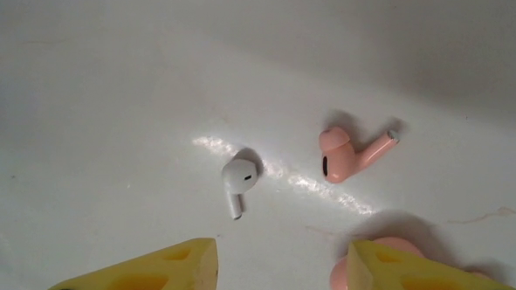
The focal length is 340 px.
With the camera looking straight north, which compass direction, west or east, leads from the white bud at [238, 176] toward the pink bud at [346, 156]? east
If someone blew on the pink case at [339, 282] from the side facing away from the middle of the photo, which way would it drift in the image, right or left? left
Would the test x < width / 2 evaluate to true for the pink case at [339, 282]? no
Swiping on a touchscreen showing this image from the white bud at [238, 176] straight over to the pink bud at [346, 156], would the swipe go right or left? right
